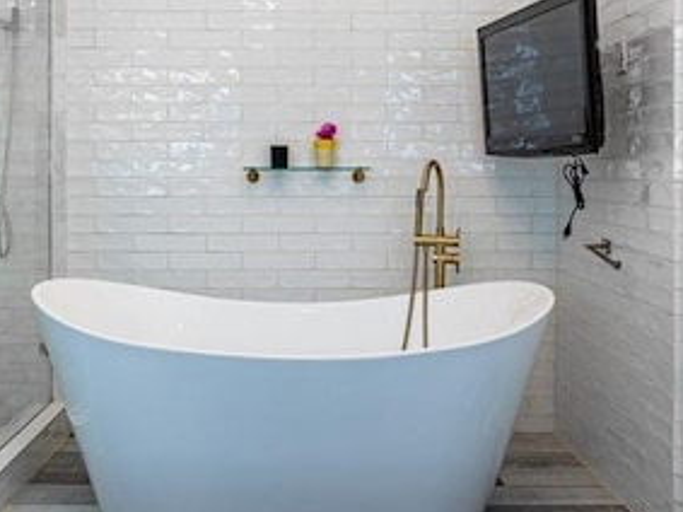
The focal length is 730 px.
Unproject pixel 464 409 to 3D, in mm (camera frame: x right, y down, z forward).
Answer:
(345, 421, 2149)

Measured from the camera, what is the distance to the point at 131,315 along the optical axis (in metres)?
2.71

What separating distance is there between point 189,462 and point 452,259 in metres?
1.12

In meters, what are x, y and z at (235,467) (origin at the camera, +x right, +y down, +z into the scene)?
(-0.30, 0.58, 2.14)

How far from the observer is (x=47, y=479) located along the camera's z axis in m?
2.69

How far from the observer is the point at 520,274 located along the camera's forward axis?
315 centimetres

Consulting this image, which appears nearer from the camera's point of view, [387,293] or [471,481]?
[471,481]

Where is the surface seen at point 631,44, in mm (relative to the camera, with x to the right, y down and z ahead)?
(952, -699, 2361)

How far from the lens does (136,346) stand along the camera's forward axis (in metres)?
2.04

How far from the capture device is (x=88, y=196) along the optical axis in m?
3.04

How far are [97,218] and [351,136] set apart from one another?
1122 mm

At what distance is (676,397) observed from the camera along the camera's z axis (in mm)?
2211

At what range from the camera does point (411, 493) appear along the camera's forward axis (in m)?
2.21

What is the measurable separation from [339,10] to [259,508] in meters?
1.92

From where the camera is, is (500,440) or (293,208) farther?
(293,208)

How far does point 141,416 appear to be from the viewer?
2.11 meters

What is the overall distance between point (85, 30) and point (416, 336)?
1.84 meters

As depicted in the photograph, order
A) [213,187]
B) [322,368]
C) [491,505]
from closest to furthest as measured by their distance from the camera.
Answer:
1. [322,368]
2. [491,505]
3. [213,187]

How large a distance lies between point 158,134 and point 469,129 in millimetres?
1315

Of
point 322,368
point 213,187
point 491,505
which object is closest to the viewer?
point 322,368

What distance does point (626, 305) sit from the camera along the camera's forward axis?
2.50m

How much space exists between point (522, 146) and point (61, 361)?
1.70 m

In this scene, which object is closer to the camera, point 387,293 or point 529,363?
point 529,363
